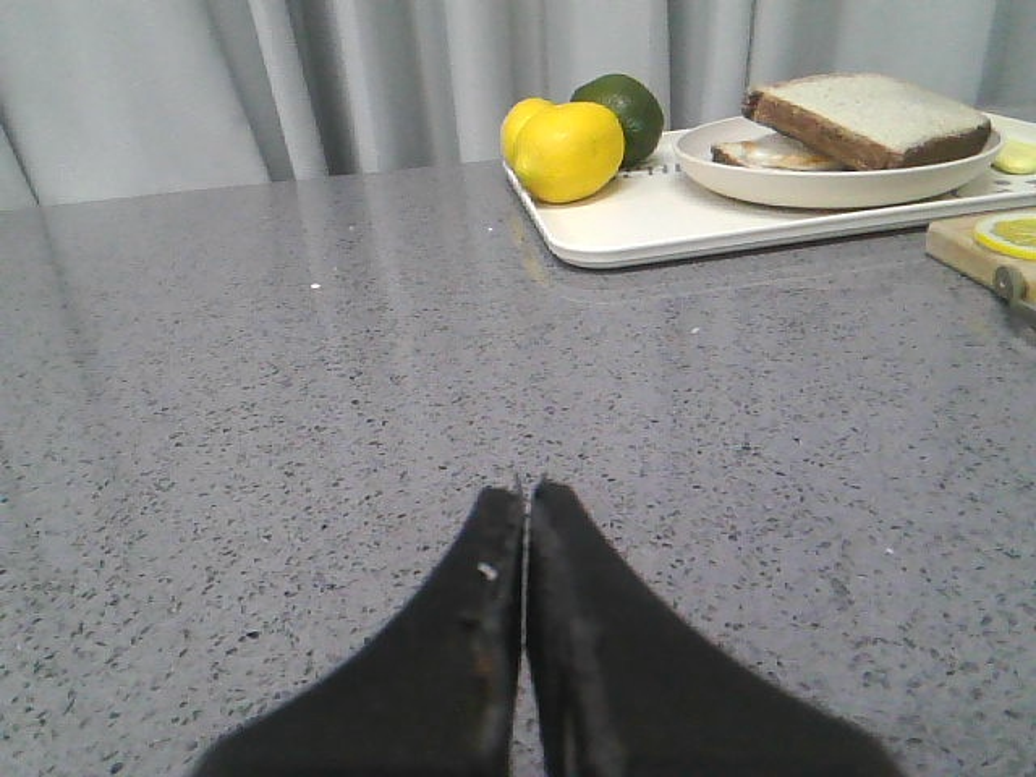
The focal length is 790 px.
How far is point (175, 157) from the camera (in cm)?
65.9
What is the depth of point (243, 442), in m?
0.29
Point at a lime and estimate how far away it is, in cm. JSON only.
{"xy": [620, 93], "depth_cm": 57.7}
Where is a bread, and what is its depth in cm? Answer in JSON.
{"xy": [868, 120], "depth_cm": 47.0}
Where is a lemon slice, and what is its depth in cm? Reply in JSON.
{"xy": [1009, 233], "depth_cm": 36.3}
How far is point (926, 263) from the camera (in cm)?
39.4
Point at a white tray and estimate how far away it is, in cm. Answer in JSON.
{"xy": [653, 214], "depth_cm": 50.0}
